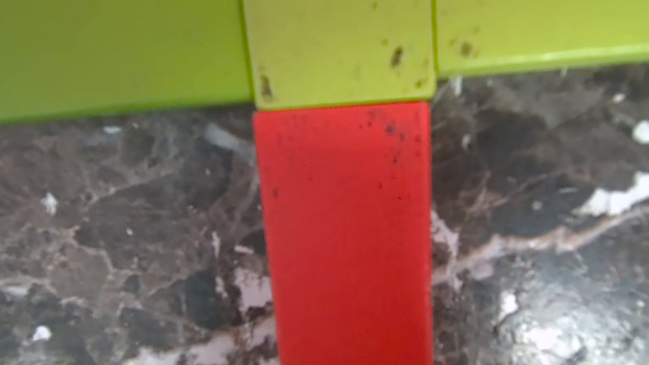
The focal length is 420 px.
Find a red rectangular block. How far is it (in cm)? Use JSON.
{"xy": [346, 180], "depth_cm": 7.2}
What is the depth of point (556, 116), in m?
0.08
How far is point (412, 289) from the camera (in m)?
0.07
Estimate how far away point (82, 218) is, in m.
0.09
